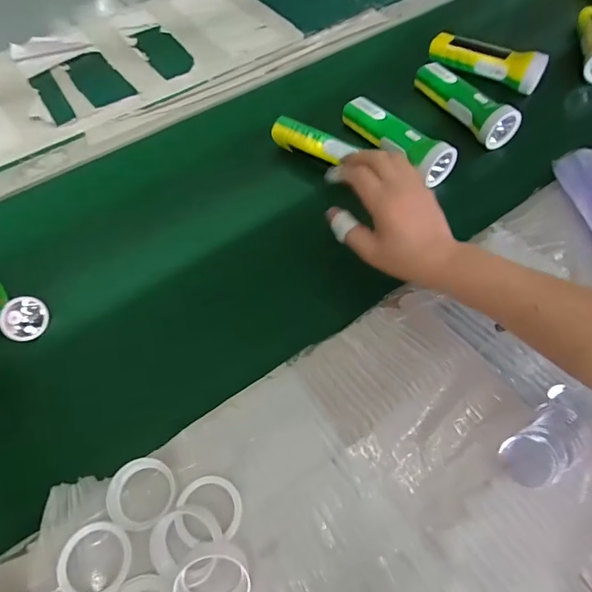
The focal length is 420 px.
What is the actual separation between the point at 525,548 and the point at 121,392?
0.437 meters

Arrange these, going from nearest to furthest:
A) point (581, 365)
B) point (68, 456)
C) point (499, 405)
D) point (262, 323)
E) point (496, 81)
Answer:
point (581, 365) → point (499, 405) → point (68, 456) → point (262, 323) → point (496, 81)

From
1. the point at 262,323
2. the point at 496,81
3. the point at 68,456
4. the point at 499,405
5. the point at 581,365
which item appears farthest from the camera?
the point at 496,81

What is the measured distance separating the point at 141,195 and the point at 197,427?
32.6cm

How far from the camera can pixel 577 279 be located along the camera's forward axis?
486 millimetres

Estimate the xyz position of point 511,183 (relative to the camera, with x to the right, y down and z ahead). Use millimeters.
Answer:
(302, -157, 581)

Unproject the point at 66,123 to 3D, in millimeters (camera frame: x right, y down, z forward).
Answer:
(-330, -247, 596)

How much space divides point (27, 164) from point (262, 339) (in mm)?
393

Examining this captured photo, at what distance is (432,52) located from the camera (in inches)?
25.50

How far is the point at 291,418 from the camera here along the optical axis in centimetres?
38.1

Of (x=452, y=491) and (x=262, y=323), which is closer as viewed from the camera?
(x=452, y=491)

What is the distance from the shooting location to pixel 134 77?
645 millimetres

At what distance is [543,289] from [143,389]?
0.442 meters

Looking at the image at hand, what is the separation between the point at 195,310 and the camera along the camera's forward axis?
0.546 m

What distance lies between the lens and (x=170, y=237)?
1.789ft

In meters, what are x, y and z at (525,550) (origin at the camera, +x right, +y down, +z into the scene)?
(0.183, 0.203, 0.331)

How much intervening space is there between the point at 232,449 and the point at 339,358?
5.18 inches

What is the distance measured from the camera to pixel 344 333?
42.6 centimetres

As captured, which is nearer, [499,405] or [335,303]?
[499,405]

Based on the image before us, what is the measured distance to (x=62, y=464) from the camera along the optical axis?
441mm

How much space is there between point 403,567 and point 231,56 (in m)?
0.718

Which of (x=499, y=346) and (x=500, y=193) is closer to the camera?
(x=499, y=346)

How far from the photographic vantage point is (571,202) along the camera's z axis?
1.633 feet
